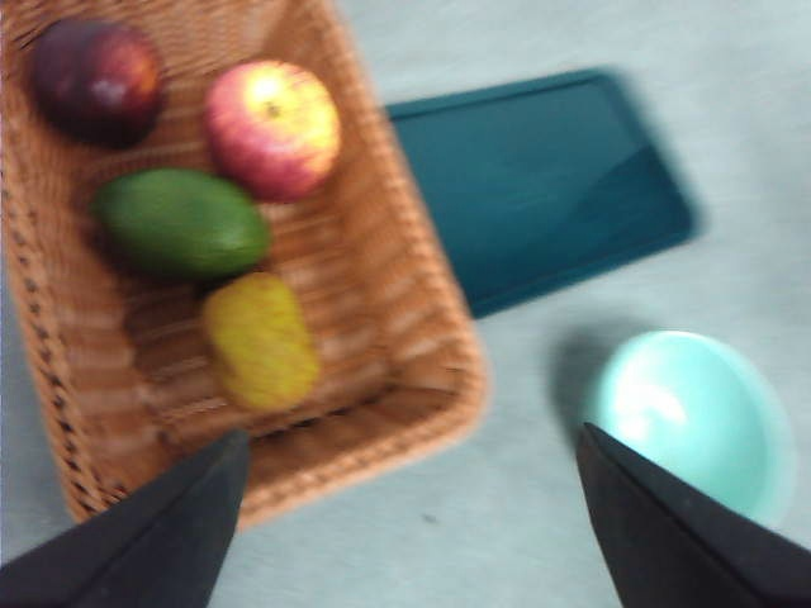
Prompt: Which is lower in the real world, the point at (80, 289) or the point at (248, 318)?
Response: point at (80, 289)

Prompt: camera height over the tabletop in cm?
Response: 33.6

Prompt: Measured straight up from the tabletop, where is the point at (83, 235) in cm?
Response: 2.4

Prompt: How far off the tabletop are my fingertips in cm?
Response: 21.6

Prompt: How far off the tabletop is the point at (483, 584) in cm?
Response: 0.0

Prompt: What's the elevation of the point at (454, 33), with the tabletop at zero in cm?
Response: 0.0

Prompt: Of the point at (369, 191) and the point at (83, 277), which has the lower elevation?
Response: point at (83, 277)

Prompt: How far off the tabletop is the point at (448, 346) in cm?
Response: 5.9

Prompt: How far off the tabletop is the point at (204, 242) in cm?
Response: 5.9

